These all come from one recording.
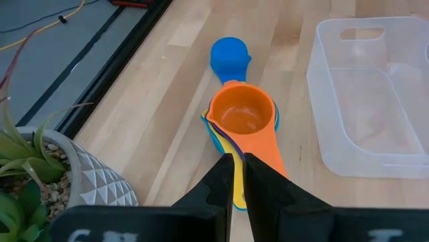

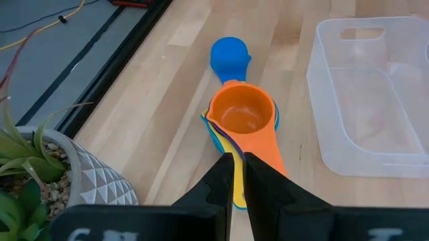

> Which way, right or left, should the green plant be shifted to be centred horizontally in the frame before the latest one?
Right.
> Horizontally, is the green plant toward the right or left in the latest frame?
Left.
